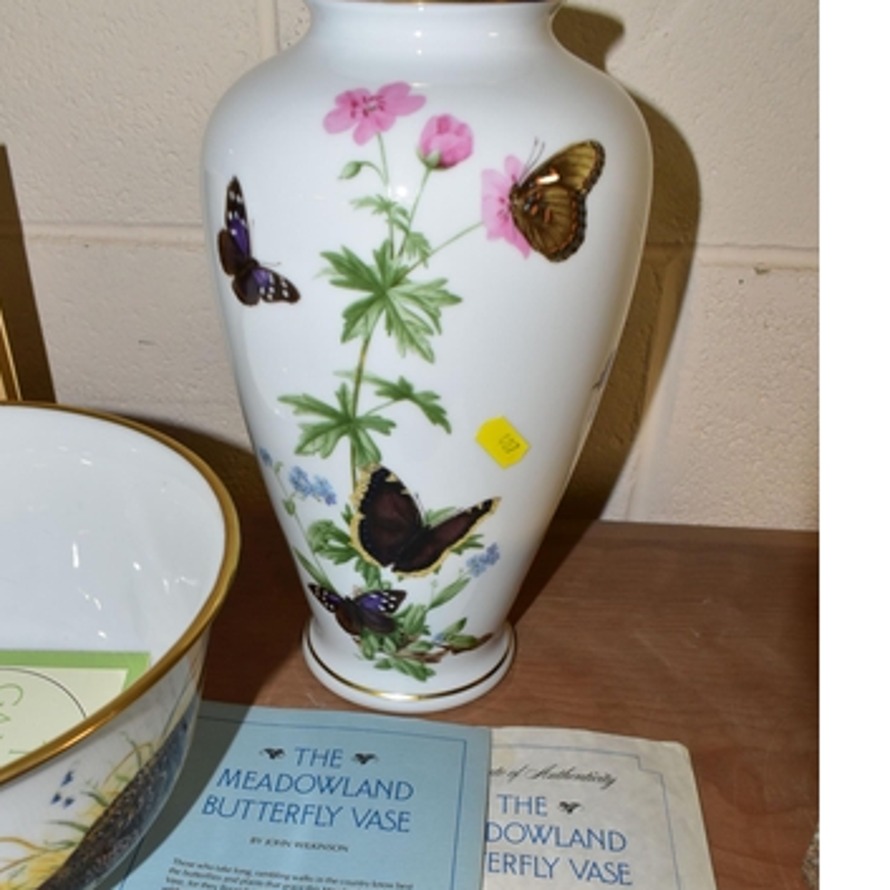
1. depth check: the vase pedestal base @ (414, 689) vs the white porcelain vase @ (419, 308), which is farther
The vase pedestal base
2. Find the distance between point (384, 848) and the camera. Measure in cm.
Around 65.9 cm
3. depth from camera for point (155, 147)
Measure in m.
Around 0.771 m
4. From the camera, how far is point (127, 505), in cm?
Around 73.3 cm
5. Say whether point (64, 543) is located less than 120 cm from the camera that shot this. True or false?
True
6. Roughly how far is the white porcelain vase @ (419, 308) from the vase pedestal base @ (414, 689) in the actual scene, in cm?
Around 19.4 cm
